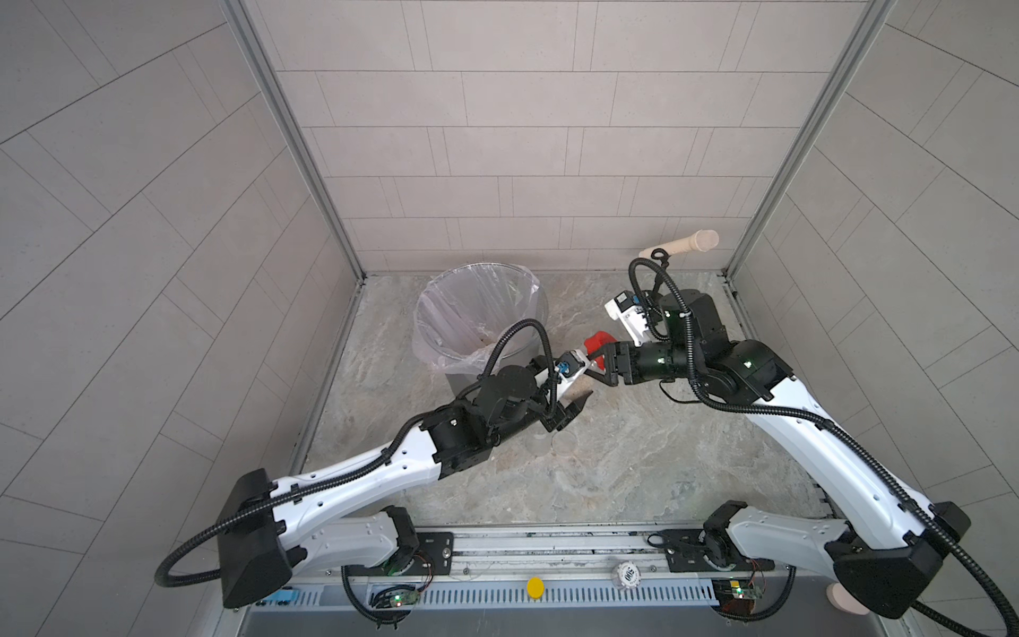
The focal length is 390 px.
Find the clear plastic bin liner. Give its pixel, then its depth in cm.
(460, 312), 88.9 cm
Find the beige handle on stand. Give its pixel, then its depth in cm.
(702, 240), 87.0 cm
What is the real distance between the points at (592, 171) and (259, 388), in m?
0.91
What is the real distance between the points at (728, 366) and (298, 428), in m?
0.96
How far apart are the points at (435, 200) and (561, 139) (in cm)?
37.6
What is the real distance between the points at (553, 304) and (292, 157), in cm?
75.8
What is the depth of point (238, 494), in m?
0.41
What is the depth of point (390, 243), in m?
1.18
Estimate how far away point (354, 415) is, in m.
0.92
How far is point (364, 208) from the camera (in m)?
1.08
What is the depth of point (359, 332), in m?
1.07
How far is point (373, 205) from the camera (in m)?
1.07
